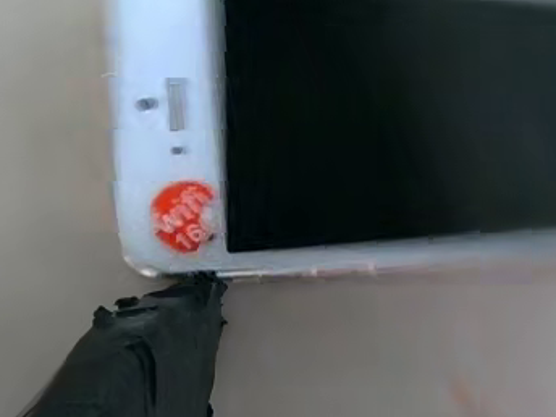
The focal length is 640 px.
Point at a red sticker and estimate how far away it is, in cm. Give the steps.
Position in the image: (180, 209)
Edge pixels: (176, 251), (185, 181)
Apparent size = sqrt((185 - 176)**2 + (251 - 181)**2) = 71 px
Physical size ~ 1.1 cm
Depth = focal length * physical size / apparent size = 640 * 1.1 / 71 = 9.9 cm
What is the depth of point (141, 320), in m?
0.077
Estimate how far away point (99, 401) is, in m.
0.063
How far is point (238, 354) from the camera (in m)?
0.096
